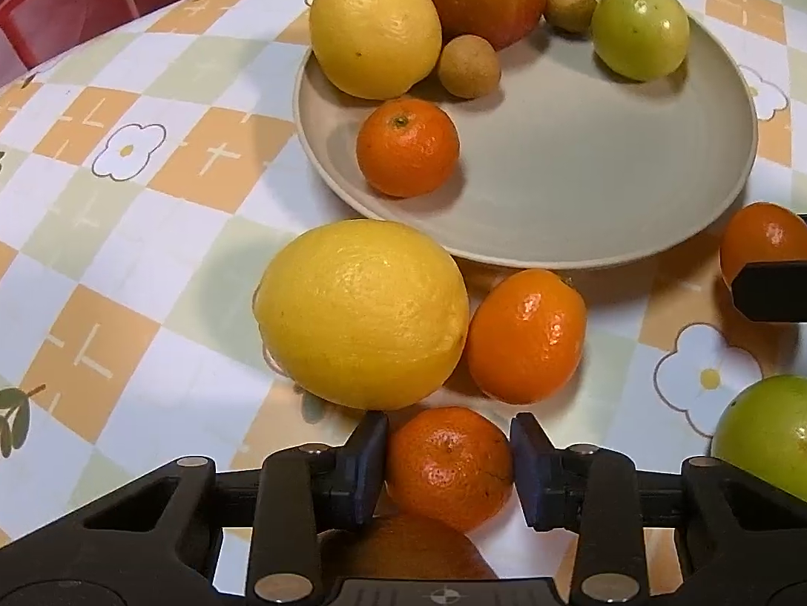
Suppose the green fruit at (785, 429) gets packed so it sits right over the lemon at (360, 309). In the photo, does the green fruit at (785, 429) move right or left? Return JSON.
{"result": "left"}
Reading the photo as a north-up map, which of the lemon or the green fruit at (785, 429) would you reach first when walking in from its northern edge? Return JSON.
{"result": "the lemon"}
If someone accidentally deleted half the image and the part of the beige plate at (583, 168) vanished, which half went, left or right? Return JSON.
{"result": "right"}
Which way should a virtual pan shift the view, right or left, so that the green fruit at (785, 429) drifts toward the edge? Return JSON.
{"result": "left"}
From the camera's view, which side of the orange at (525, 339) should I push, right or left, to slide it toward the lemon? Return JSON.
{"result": "right"}
